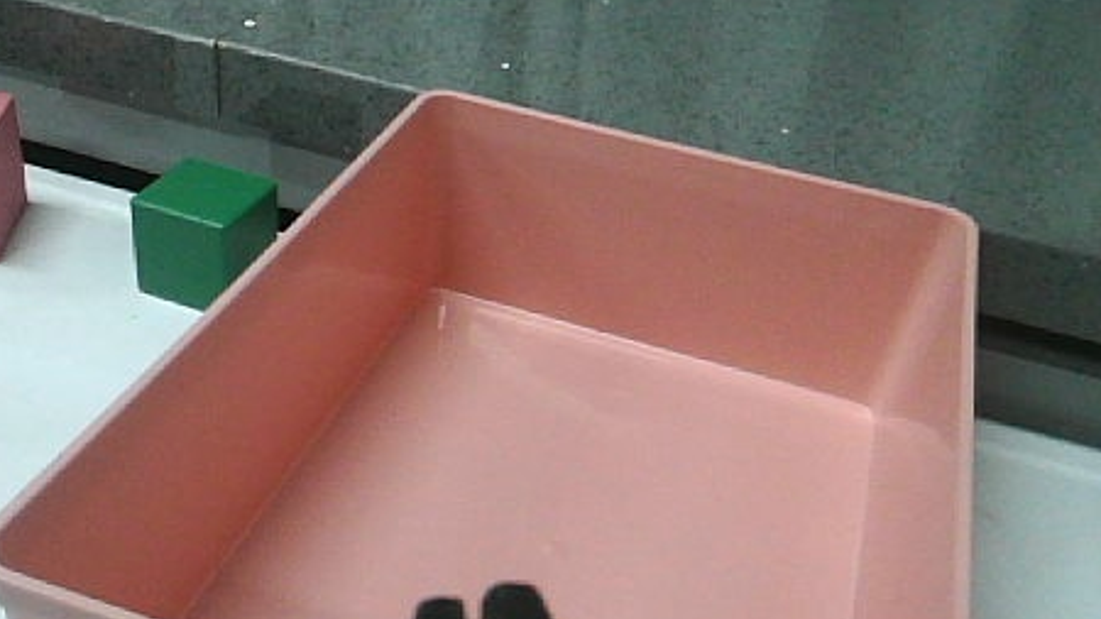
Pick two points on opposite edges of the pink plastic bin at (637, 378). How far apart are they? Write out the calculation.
Physical span ≈ 24.6 cm
Edges: (81, 436), (967, 566)
Span in pixels = √((967 − 81)² + (566 − 436)²) = 895 px
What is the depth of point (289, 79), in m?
0.566
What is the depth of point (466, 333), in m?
0.555
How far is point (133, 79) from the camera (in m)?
0.594
